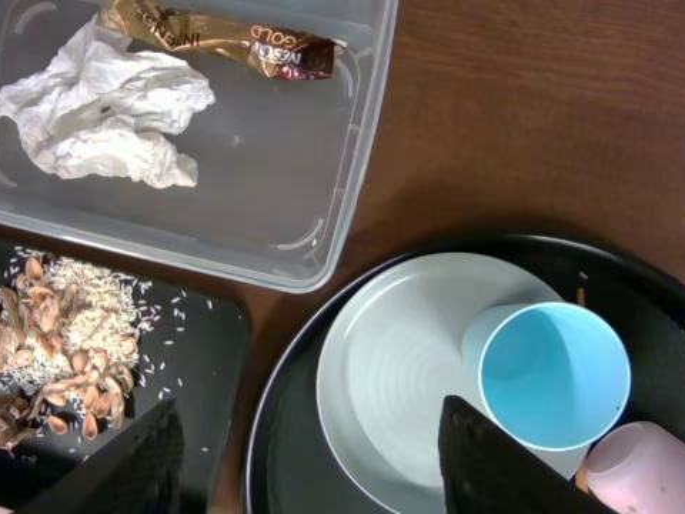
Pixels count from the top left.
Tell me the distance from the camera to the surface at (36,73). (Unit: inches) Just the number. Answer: 13.6
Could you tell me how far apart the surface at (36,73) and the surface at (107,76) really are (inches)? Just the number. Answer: 3.0
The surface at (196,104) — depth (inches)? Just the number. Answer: 12.2
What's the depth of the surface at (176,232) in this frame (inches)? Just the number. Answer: 13.6
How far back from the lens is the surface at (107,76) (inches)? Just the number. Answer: 12.7
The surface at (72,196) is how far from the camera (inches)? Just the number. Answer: 13.8
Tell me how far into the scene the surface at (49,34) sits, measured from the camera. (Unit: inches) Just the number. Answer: 13.8
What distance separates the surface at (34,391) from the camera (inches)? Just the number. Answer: 13.8
